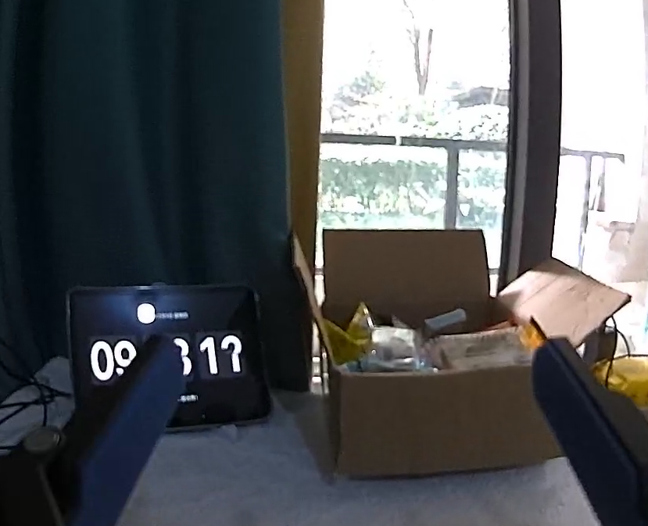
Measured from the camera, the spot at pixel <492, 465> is 47 centimetres away.
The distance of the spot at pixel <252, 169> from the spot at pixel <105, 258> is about 23 centimetres.
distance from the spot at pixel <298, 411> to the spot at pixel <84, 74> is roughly 52 centimetres
